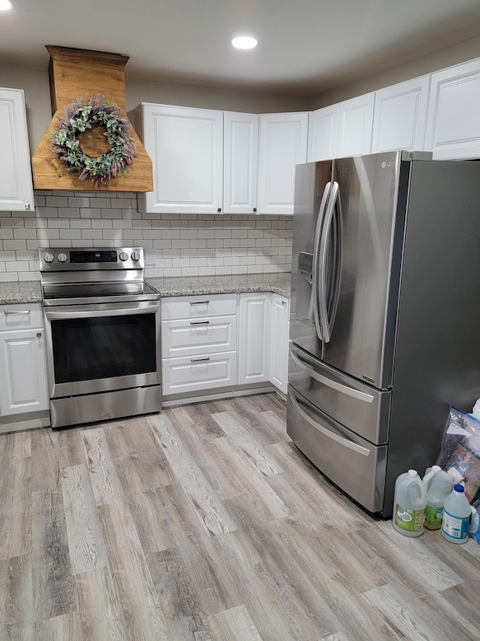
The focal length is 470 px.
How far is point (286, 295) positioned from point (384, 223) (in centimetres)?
144

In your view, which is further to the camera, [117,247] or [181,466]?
[117,247]

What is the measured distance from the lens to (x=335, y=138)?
3.29m

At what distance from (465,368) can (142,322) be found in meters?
2.08

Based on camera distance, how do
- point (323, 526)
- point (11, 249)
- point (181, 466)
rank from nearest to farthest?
point (323, 526), point (181, 466), point (11, 249)

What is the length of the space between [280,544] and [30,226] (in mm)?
2755

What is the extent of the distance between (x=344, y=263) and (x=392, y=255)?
30 cm

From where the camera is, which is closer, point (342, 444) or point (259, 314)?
point (342, 444)

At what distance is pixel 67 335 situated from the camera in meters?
3.14

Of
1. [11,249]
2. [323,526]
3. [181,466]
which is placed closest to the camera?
[323,526]

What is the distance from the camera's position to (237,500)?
2.51 m

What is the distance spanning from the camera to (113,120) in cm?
306

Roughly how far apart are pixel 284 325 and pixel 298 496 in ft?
4.41

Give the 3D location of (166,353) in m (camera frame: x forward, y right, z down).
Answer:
(3.52, -0.55, 0.24)

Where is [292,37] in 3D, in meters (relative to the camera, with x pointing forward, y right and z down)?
(2.63, 0.30, -1.59)

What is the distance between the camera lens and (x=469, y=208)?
2138 mm

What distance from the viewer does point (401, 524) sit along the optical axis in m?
2.25

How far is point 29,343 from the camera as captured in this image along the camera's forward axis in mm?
3110

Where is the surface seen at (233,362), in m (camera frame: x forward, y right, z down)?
(3.76, -0.05, 0.34)

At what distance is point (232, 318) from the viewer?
3660 mm

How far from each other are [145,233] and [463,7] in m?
2.55

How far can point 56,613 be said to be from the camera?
5.89 ft

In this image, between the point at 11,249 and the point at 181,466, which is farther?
the point at 11,249
